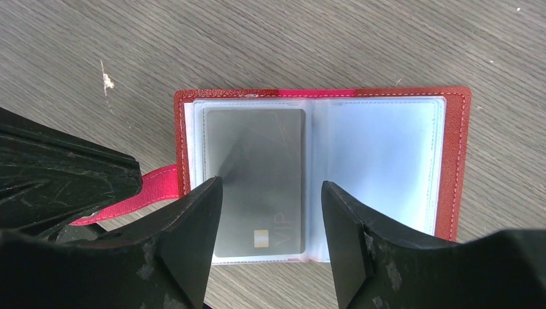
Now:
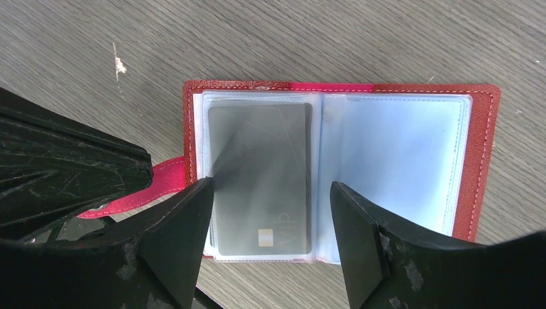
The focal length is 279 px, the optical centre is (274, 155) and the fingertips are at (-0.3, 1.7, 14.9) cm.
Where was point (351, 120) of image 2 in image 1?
[335, 123]
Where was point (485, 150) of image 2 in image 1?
[461, 147]
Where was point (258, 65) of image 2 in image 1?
[239, 75]
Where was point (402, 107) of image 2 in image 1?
[381, 110]
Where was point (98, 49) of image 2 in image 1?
[86, 66]
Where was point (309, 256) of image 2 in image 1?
[303, 255]
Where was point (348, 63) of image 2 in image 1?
[322, 70]
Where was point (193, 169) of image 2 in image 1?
[186, 177]
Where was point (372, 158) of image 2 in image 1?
[356, 158]
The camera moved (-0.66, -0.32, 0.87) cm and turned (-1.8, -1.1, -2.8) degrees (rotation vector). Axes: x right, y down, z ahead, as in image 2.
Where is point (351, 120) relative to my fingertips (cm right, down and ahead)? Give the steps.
Match in image 1: (335, 123)
Lens distortion: small
With the camera's turn undone = (335, 123) rotated by (1.8, 1.1, 2.8) degrees = (343, 117)
Disparity in x = 343 - 351 = -8 px, too small to triangulate
Depth by eye ~ 14.5 cm
Right of the camera = (x - centre x) * depth / focal length = (351 - 274) * 14.5 / 279 = 4.0 cm
Down from the camera = (y - centre y) * depth / focal length = (120 - 155) * 14.5 / 279 = -1.8 cm
Offset = (right, down, depth) - fingertips = (4.0, -1.8, 14.5) - (-0.3, 1.7, 14.9) = (4.3, -3.5, -0.4) cm
Between the fingers? no
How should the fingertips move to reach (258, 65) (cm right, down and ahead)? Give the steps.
Match in image 1: (239, 75)
Lens distortion: small
With the camera's turn undone = (239, 75) rotated by (1.8, 1.1, 2.8) degrees = (248, 64)
Disparity in x = 248 - 258 = -10 px
Pixels from centre = 248 - 274 = -26 px
Depth = (focal length * move right - pixels from centre * move ahead) / disparity = (279 * (-0.66) - (-26) * 0.87) / (-10) = (-184.14 - (-22.62)) / (-10) = -161.52 / (-10) = 16.2 cm
Right of the camera = (x - centre x) * depth / focal length = (258 - 274) * 16.2 / 279 = -0.9 cm
Down from the camera = (y - centre y) * depth / focal length = (65 - 155) * 16.2 / 279 = -5.2 cm
Offset = (right, down, depth) - fingertips = (-0.9, -5.2, 16.2) - (-0.3, 1.7, 14.9) = (-0.6, -6.9, 1.3) cm
Between the fingers? no
